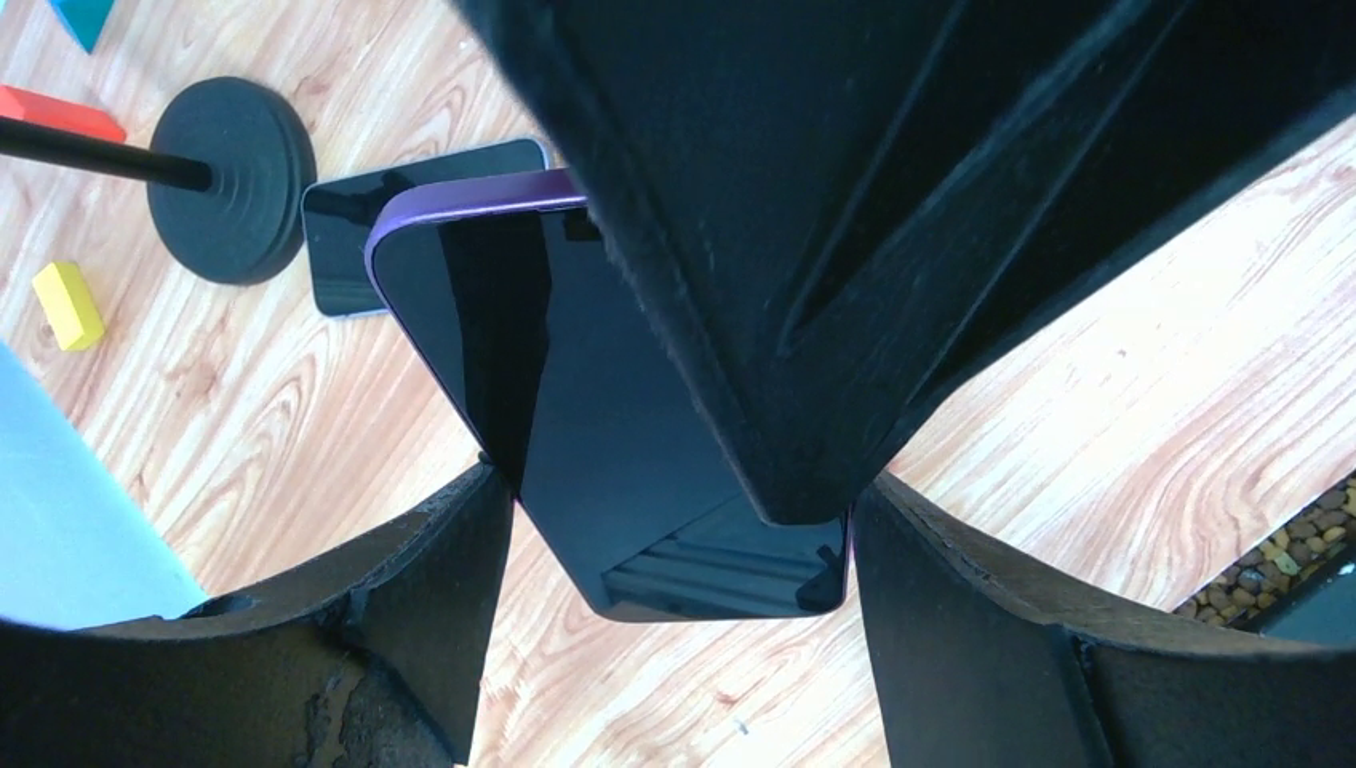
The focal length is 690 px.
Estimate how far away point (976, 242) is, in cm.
6.4
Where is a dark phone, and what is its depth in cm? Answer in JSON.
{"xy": [346, 200], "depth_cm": 35.6}
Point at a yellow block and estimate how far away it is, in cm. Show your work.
Location: (58, 284)
Endpoints: (51, 265), (86, 347)
Span in pixels = √((86 − 51)² + (347 − 265)²) = 89 px
True span ≈ 5.5 cm
Distance = focal length × true span ÷ span in pixels = 690 × 5.5 ÷ 89 = 42.6 cm
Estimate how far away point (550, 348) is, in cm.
10.8
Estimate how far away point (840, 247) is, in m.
0.061
